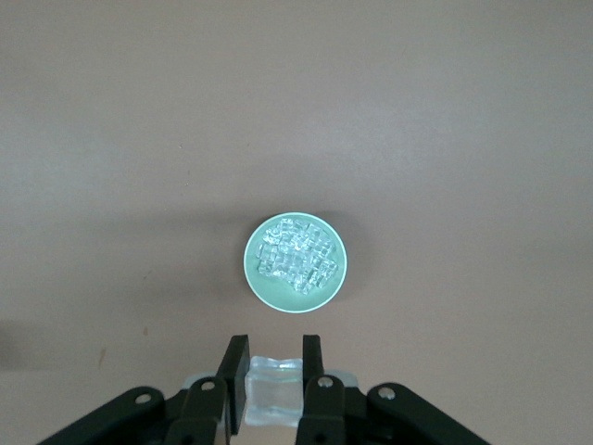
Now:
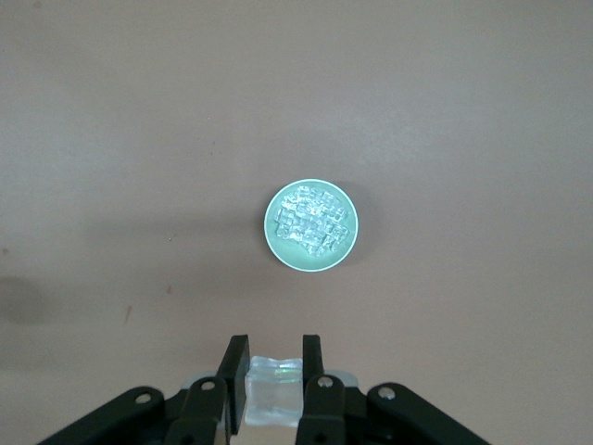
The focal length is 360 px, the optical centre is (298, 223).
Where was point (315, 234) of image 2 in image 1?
[300, 270]
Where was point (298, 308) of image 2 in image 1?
[286, 348]
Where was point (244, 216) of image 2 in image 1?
[223, 251]
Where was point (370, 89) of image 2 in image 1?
[357, 110]
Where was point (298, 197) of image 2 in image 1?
[281, 231]
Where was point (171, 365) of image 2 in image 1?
hidden
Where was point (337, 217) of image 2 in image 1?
[324, 251]
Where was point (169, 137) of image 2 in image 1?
[139, 167]
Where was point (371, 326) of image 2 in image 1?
[365, 366]
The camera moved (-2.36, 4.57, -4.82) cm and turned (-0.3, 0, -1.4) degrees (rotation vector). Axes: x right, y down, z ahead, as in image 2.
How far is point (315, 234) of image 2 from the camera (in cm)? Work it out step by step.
Same point in image 1: (300, 270)
Lens distortion: small
With the camera's turn undone = (300, 270) rotated by (0.3, 0, 1.4) degrees = (299, 268)
Parallax in y = 268 − 234 = 34 px
Pixels from centre = 268 − 223 = 45 px
Depth = (focal length × move down − pixels from centre × move ahead) ÷ parallax = (360 × 4.57 − 45 × (-4.82)) ÷ 34 = (1645.2 − (-216.9)) ÷ 34 = 1862.1 ÷ 34 = 54.8 cm
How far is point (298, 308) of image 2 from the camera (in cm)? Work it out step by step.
Same point in image 1: (286, 348)
Lens distortion: small
With the camera's turn undone = (286, 348) rotated by (0.3, 0, 1.4) degrees = (283, 346)
Parallax in y = 346 − 308 = 38 px
Pixels from centre = 346 − 223 = 123 px
Depth = (focal length × move down − pixels from centre × move ahead) ÷ parallax = (360 × 4.57 − 123 × (-4.82)) ÷ 38 = (1645.2 − (-592.86)) ÷ 38 = 2238.06 ÷ 38 = 58.9 cm
